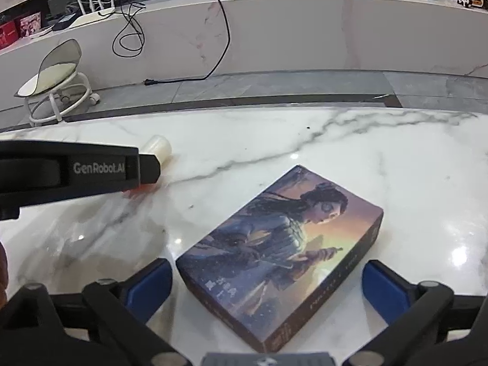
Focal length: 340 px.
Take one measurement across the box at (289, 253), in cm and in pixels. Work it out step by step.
True size ≈ 5.9 cm
Opposite edges: (241, 208), (331, 293)
Size in the image = √((331 − 241)² + (293 − 208)²) = 124 px
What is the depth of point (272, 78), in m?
1.22
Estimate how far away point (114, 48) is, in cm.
116.8
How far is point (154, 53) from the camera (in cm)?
119.6
